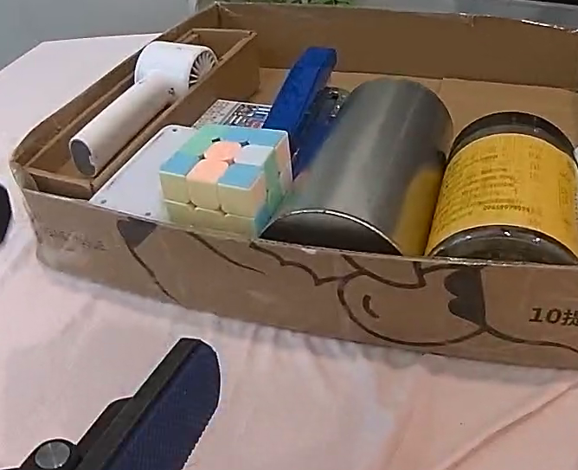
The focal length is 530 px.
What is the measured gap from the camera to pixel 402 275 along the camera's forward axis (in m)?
0.228

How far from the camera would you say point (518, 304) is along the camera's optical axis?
21.7 cm

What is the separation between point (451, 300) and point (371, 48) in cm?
33.7

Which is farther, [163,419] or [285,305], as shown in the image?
[285,305]

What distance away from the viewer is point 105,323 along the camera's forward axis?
31.0 centimetres

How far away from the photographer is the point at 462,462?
0.719ft

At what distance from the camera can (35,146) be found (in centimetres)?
36.2

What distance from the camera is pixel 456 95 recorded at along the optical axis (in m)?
0.457

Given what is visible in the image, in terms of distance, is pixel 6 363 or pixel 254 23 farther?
pixel 254 23

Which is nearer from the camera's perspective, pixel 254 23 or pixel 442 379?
pixel 442 379

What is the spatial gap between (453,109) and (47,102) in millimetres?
477

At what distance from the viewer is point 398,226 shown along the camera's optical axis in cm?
25.6

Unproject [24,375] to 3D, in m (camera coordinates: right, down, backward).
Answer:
(-0.164, 0.084, -0.281)

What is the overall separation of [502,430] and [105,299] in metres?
0.245

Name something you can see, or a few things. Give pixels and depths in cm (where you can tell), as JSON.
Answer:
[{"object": "steel can", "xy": [363, 167], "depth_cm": 27.3}, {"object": "white handheld fan", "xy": [133, 106], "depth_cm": 39.0}, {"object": "blue stapler", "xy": [302, 101]}, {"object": "shallow cardboard box", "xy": [401, 301], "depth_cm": 24.0}, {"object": "yellow-labelled jar", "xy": [510, 189]}, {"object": "pastel puzzle cube", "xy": [225, 177], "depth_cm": 27.7}]

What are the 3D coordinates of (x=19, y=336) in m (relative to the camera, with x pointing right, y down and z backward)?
(-0.178, 0.066, -0.305)

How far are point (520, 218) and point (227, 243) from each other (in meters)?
0.140

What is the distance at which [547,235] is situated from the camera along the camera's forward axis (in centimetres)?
22.4
